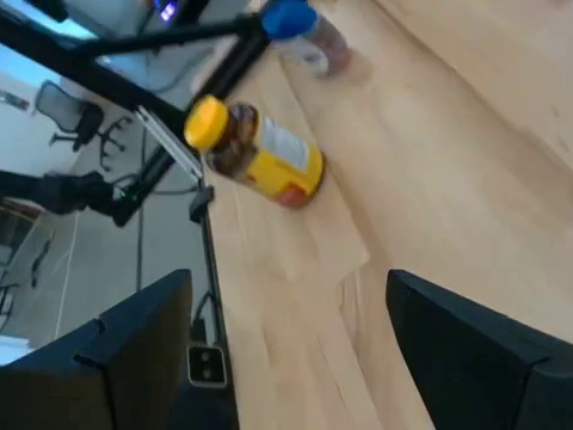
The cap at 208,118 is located 26 cm from the end effector's fingertips.
